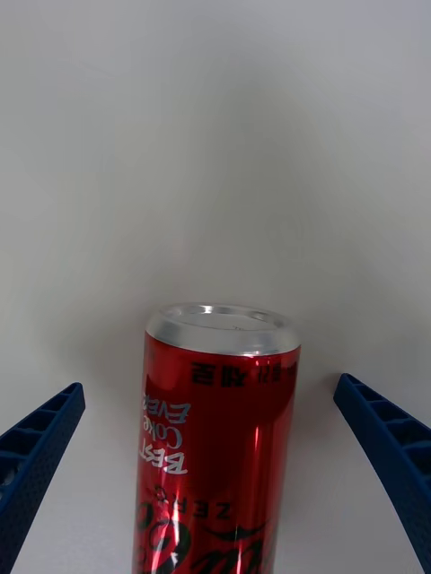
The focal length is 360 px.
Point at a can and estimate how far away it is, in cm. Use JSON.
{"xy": [216, 439], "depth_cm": 9.9}
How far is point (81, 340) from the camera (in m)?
0.165
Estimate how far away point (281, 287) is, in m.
0.140
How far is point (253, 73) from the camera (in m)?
0.135
